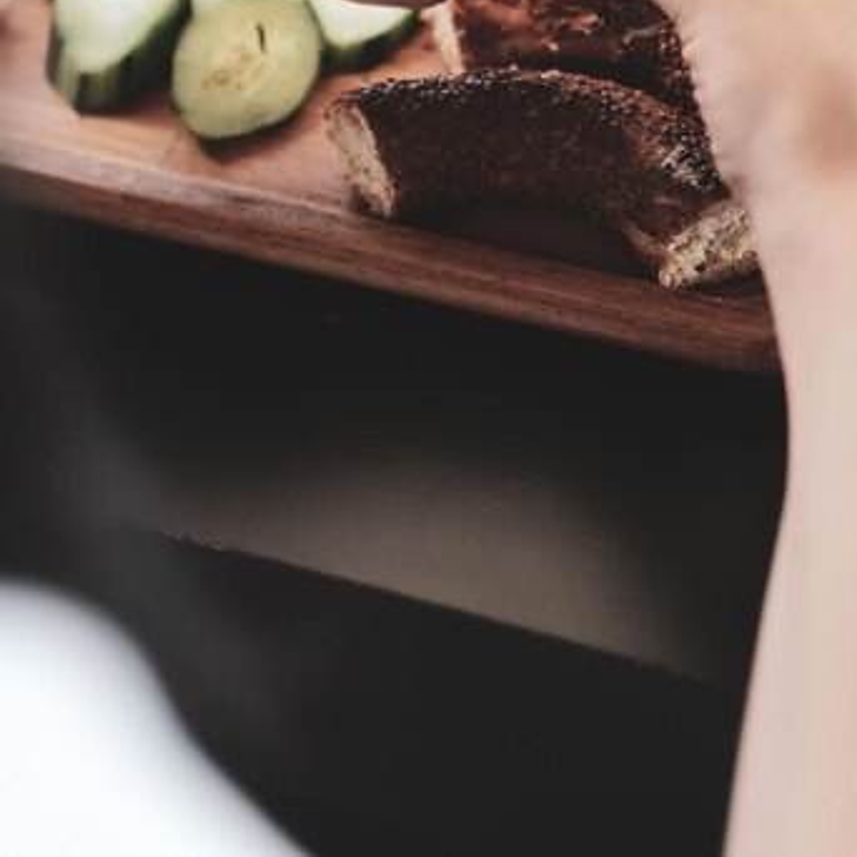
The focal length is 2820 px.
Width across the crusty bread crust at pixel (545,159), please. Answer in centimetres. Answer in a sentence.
Width-wise, the crusty bread crust at pixel (545,159) comes in at 2.9 cm.
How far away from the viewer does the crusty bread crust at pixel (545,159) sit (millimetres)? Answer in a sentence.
The crusty bread crust at pixel (545,159) has a depth from the camera of 626 mm.
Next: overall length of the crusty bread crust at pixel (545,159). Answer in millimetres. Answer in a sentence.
Taking its longest dimension, the crusty bread crust at pixel (545,159) measures about 94 mm.
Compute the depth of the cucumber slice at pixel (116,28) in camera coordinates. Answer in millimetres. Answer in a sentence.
The camera sees the cucumber slice at pixel (116,28) at a depth of 674 mm.
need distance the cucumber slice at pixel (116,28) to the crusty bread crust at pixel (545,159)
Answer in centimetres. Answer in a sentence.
The segment joining the cucumber slice at pixel (116,28) and the crusty bread crust at pixel (545,159) has a length of 11.6 cm.
